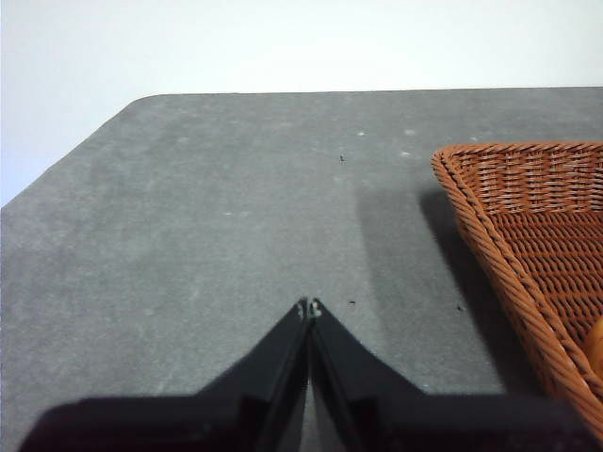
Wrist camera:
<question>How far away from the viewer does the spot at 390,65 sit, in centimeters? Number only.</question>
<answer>70.8</answer>
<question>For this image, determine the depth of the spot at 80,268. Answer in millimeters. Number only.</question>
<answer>336</answer>
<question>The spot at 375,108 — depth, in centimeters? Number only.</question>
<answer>65.3</answer>
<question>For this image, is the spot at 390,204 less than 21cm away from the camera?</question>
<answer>No.</answer>
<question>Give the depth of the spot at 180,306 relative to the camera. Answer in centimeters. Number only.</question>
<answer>30.0</answer>
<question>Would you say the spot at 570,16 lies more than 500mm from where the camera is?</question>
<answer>Yes.</answer>
